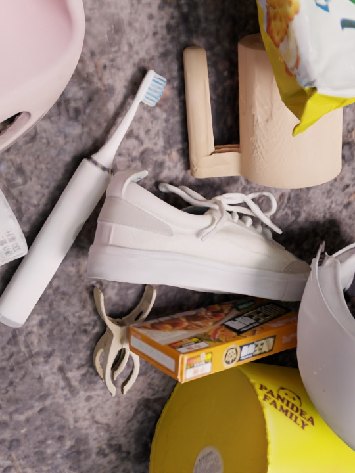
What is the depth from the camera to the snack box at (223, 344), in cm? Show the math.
Edge pixels: (132, 352), (297, 312)
Real size parallel to the image plane ≈ 15.0 cm
Apparent size = sqrt((297 - 132)^2 + (352 - 312)^2) = 170 px
Focal length ≈ 600 px
Distance = focal length * real size / apparent size = 600 * 15.0 / 170 = 52.9 cm
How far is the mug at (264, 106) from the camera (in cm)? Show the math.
Edge pixels: (186, 110), (342, 110)
Real size parallel to the image plane ≈ 12.2 cm
Apparent size = 342 - 186 = 156 px
Distance = focal length * real size / apparent size = 600 * 12.2 / 156 = 46.9 cm
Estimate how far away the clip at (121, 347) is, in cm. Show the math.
Edge pixels: (151, 286), (112, 396)
Real size parallel to the image plane ≈ 10.3 cm
Apparent size = sqrt((151 - 112)^2 + (396 - 286)^2) = 117 px
Distance = focal length * real size / apparent size = 600 * 10.3 / 117 = 52.8 cm
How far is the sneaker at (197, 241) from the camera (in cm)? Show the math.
Edge pixels: (91, 244), (309, 270)
Real size parallel to the image plane ≈ 18.4 cm
Apparent size = sqrt((309 - 91)^2 + (270 - 244)^2) = 220 px
Distance = focal length * real size / apparent size = 600 * 18.4 / 220 = 50.2 cm
